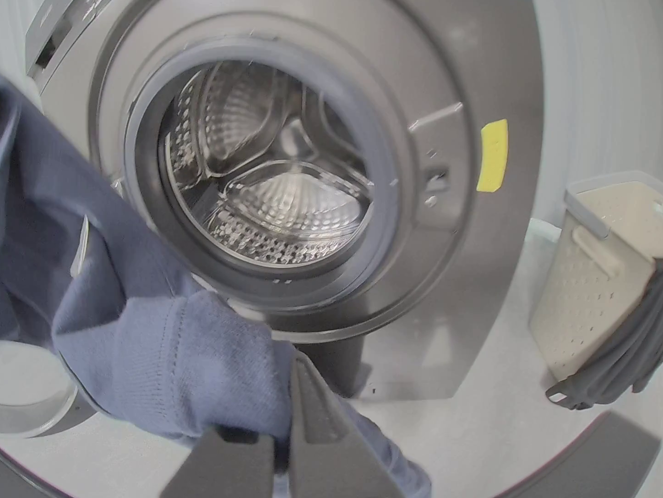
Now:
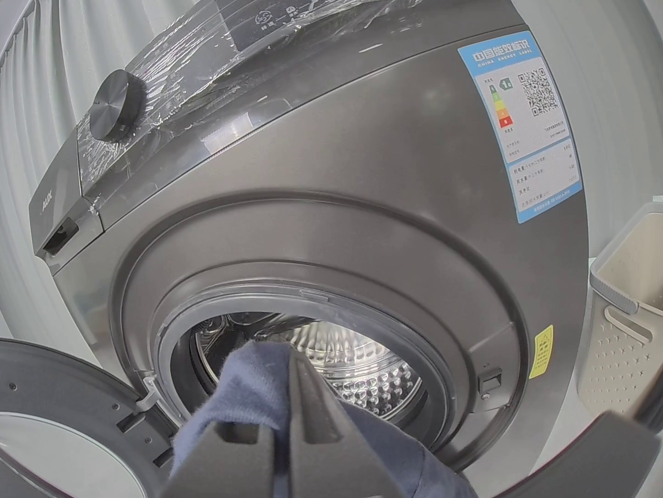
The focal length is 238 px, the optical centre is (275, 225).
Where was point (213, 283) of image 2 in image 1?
[181, 44]
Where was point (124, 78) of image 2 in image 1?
out of view
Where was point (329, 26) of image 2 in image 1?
out of view
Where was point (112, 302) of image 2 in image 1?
[91, 93]
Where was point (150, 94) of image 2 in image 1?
out of view
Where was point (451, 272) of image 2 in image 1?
[391, 26]
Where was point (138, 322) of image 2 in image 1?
[111, 110]
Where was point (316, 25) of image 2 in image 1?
out of view
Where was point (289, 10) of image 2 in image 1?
out of view
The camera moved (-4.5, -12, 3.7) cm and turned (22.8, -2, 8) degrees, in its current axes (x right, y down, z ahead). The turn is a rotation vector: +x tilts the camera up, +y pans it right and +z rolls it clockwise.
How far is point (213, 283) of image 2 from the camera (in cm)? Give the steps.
Same point in image 1: (181, 44)
Lens distortion: too large to triangulate
Depth by eye ≈ 19.2 cm
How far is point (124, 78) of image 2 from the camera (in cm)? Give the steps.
Same point in image 1: out of view, so can't triangulate
Depth by eye ≈ 14.8 cm
